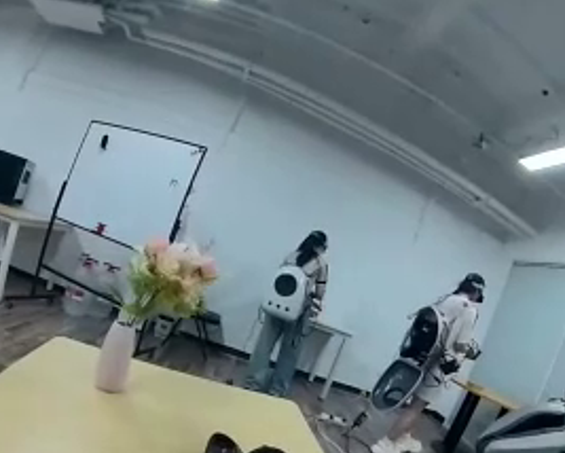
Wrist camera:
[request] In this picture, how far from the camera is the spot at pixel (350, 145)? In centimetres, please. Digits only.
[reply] 417
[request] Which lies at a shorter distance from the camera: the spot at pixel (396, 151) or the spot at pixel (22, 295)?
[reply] spot at pixel (22, 295)
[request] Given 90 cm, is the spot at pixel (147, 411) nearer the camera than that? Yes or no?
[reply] yes
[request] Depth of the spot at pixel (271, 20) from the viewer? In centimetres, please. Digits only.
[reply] 297
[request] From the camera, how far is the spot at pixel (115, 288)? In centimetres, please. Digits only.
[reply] 333
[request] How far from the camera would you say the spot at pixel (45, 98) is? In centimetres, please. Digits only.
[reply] 379
